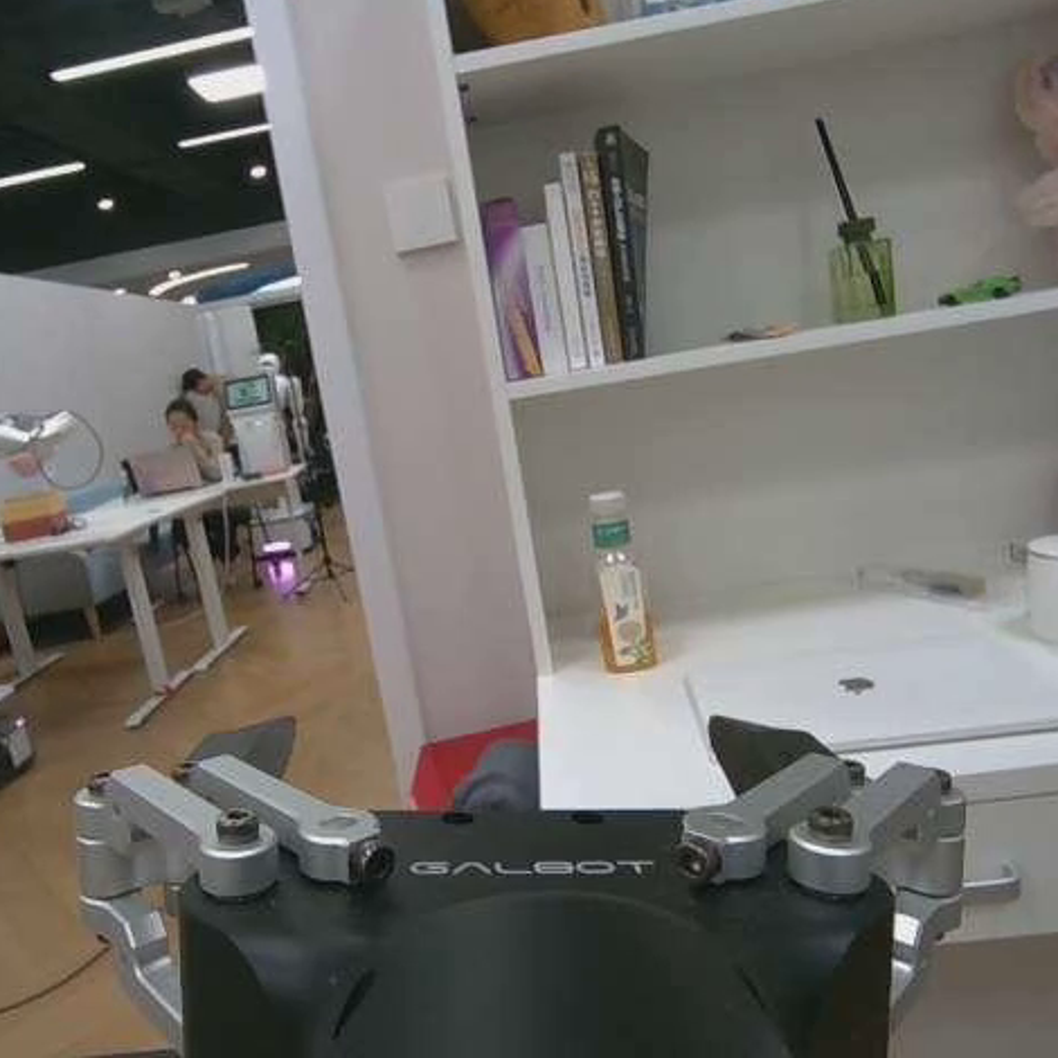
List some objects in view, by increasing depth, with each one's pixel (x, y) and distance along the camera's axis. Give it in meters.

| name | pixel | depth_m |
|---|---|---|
| green toy car | [1007, 287] | 0.962 |
| book | [588, 165] | 0.975 |
| book | [568, 165] | 0.977 |
| book | [554, 196] | 0.983 |
| book | [624, 160] | 0.985 |
| book | [500, 219] | 1.000 |
| green glass bottle | [863, 282] | 1.015 |
| book | [550, 338] | 1.021 |
| silver laptop | [174, 469] | 4.670 |

